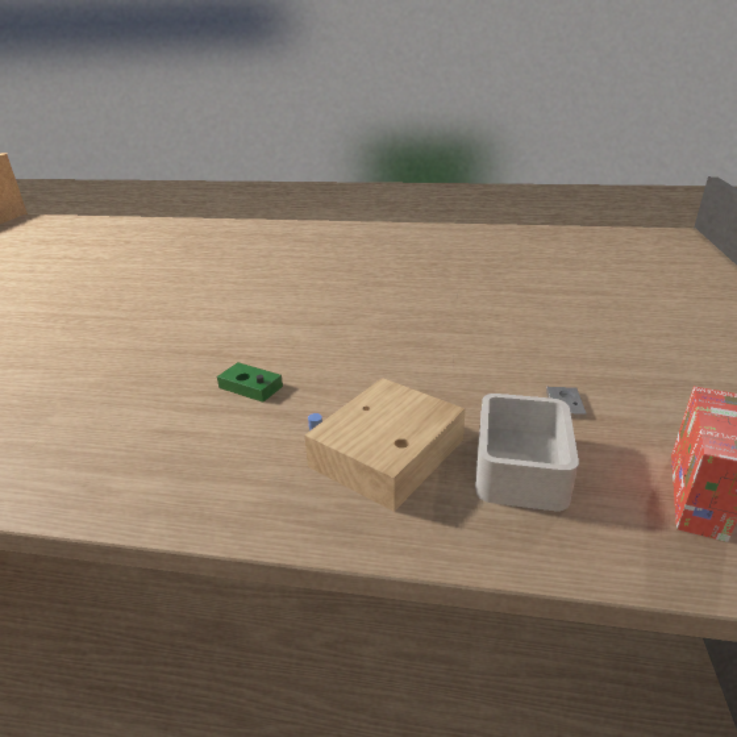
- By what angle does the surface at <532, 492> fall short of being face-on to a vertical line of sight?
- 90°
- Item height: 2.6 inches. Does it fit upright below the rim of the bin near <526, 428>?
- no
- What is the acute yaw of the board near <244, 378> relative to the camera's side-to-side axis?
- 29°
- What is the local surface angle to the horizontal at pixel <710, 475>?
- 90°
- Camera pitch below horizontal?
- 31°
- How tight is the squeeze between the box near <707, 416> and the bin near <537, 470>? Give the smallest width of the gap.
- 3.9 inches
